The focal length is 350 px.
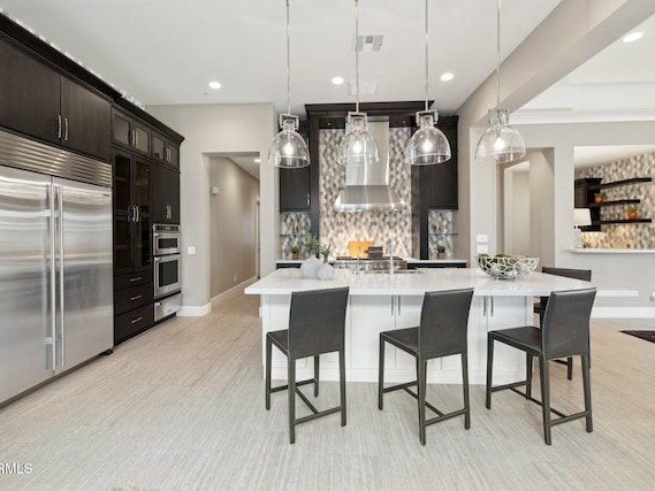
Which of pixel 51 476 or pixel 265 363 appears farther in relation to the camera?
pixel 265 363

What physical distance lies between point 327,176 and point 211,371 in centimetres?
380

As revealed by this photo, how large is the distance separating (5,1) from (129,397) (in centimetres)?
342

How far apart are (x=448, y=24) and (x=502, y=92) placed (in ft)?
3.93

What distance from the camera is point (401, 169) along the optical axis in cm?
601

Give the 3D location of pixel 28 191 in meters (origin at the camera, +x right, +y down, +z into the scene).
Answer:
(-2.22, -0.40, 2.55)

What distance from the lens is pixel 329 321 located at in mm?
2210

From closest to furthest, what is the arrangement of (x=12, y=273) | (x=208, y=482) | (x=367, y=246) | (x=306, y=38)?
(x=208, y=482), (x=12, y=273), (x=306, y=38), (x=367, y=246)

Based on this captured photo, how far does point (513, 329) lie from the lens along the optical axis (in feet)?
8.19

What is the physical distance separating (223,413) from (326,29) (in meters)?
3.45

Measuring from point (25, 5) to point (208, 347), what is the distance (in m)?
3.55

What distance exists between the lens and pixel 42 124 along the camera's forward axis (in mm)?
2734

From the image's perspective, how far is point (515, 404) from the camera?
2.58 m

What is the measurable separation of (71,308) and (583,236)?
9.21 meters

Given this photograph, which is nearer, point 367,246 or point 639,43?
point 639,43

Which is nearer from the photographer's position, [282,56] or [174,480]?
[174,480]

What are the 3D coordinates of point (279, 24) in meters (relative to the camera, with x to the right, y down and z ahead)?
(-0.46, -2.09, 3.31)

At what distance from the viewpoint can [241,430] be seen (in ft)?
7.24

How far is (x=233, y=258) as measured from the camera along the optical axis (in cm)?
756

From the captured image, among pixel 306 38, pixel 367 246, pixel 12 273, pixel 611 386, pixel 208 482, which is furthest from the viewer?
pixel 367 246

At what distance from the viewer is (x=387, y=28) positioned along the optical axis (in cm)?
338

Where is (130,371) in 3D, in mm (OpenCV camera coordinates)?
(-1797, 1153, 3157)

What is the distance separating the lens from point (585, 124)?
5.22m
